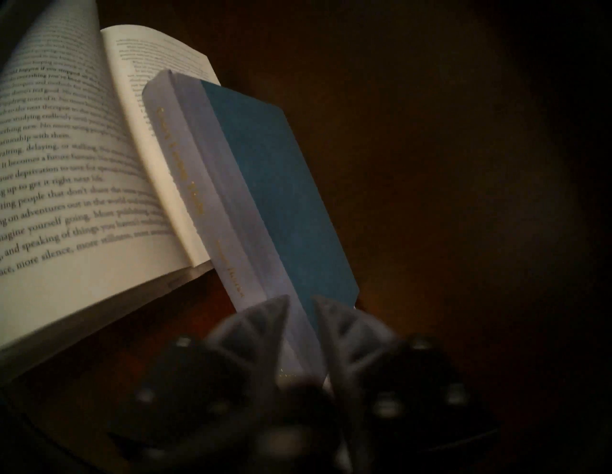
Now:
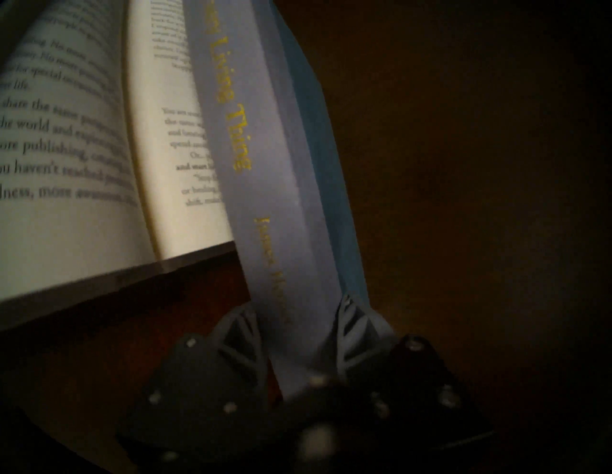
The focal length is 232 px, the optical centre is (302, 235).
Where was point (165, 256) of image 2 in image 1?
[193, 265]
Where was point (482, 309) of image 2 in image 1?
[447, 265]
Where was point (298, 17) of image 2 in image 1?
[246, 60]
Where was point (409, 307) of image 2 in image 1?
[389, 277]
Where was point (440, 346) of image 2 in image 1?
[423, 304]
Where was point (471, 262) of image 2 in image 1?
[427, 229]
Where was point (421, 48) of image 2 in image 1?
[348, 68]
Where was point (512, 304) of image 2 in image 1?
[472, 255]
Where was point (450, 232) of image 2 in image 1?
[403, 209]
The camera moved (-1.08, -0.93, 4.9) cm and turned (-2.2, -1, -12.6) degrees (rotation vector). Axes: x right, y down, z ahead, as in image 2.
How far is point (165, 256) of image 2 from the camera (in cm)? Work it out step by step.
Same point in image 1: (193, 265)
Lens distortion: small
With the camera's turn undone = (193, 265) rotated by (2.2, 1, 12.6) degrees = (195, 232)
Shift in x = 195 − 165 = 30 px
Pixels from centre = 195 − 302 = -107 px
Depth = (focal length × move right − pixels from centre × move ahead) / shift = (232 × (-1.08) − (-107) × 4.9) / 30 = (-250.56 − (-524.3)) / 30 = 273.74 / 30 = 9.1 cm
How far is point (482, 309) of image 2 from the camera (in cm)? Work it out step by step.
Same point in image 1: (447, 265)
Lens distortion: too large to triangulate
Depth ≈ 18.6 cm
